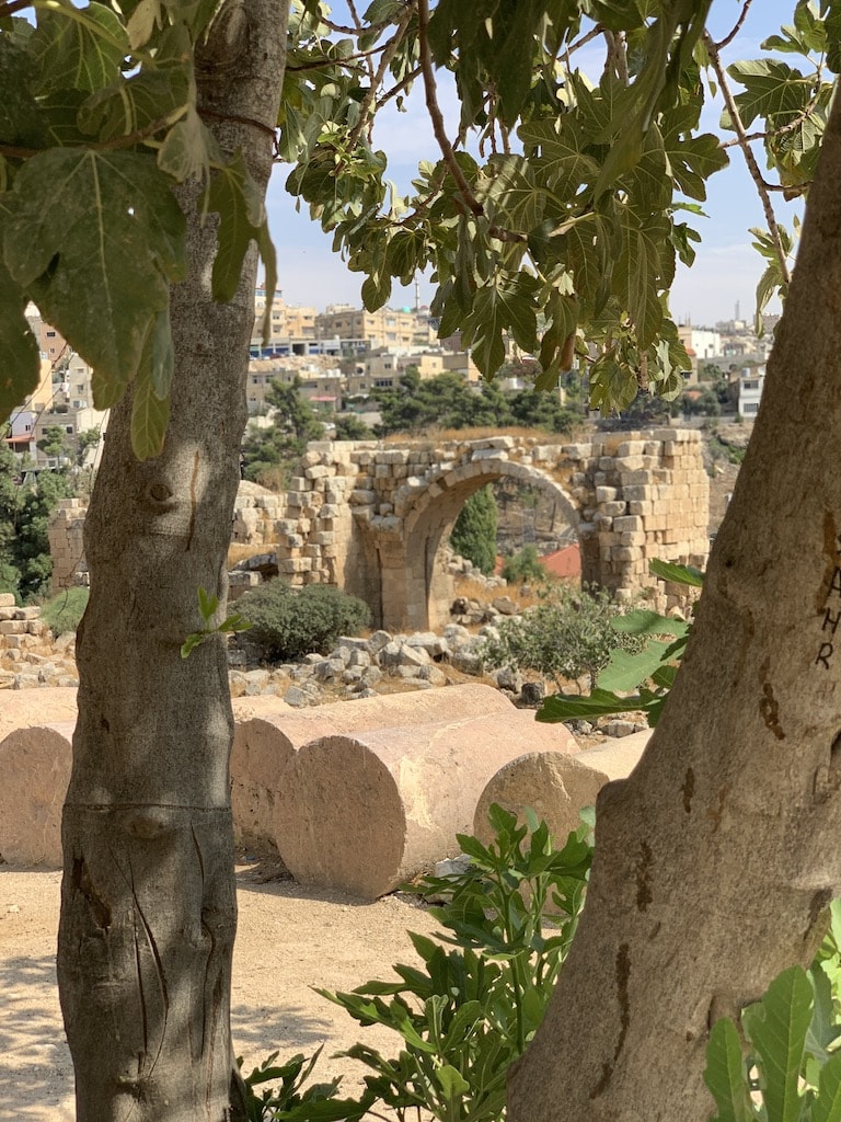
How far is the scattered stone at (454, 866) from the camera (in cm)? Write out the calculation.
Endpoints: (433, 873), (469, 861)
Actual size ≈ 17.9 cm
Size in the image = √((469 - 433)² + (873 - 861)²) = 38 px
Focal length ≈ 1150 px
Distance = focal length × actual size / size in the image = 1150 × 17.9 / 38 = 541.7 cm
